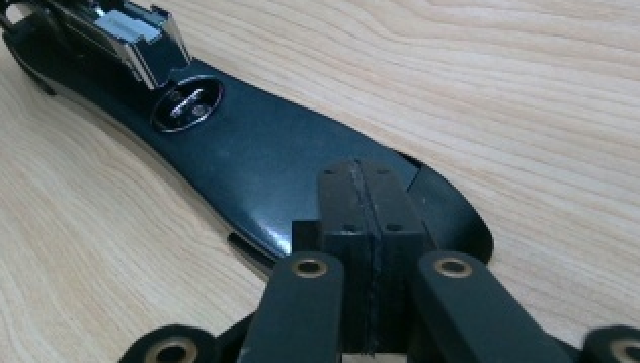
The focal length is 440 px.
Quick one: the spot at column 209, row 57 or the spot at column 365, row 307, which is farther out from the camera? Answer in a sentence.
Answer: Given the spot at column 365, row 307 and the spot at column 209, row 57, the farther one from the lens is the spot at column 209, row 57.
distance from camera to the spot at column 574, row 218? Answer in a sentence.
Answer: The distance from the camera to the spot at column 574, row 218 is 0.122 m.
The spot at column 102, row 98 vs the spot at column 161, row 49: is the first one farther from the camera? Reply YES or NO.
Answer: YES
